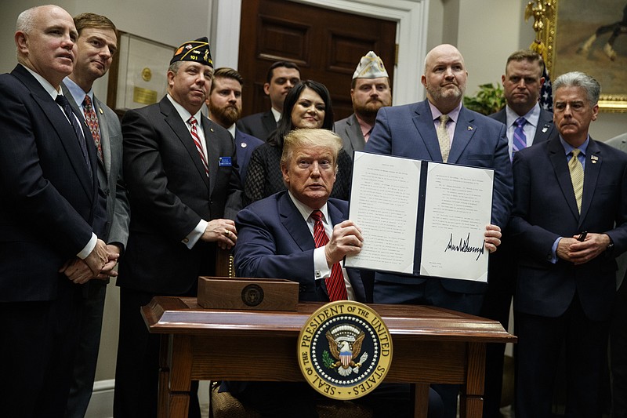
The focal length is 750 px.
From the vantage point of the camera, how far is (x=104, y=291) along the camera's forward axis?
354cm

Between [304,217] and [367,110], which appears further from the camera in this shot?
[367,110]

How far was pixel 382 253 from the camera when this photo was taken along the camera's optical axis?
2605mm

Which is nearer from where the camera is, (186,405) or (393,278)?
(186,405)

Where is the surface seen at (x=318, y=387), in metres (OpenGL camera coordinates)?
(0.01, -0.50, -2.09)

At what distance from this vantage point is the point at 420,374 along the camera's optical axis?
7.30 ft

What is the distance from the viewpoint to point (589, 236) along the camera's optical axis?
11.3ft

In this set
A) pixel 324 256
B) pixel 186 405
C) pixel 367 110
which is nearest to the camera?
pixel 186 405

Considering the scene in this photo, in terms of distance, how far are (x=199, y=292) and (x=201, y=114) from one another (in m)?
1.66

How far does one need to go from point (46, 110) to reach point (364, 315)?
1388 millimetres

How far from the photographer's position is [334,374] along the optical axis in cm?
211

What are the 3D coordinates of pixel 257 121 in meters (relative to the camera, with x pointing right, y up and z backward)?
(-0.35, 0.54, -4.64)

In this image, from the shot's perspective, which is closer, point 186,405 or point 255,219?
point 186,405

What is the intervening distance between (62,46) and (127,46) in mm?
1510

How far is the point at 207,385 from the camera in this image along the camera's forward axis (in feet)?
16.1

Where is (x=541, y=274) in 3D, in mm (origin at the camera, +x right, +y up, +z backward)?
(1083, -309, -3555)

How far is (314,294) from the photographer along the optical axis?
2.62m

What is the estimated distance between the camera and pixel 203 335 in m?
2.07

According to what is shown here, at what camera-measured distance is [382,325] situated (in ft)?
6.95

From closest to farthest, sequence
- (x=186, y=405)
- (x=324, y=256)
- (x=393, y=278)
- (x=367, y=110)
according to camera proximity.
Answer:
(x=186, y=405)
(x=324, y=256)
(x=393, y=278)
(x=367, y=110)

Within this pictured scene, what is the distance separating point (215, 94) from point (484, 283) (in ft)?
6.98

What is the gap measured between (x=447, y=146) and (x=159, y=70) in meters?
1.95

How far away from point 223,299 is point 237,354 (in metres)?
0.16
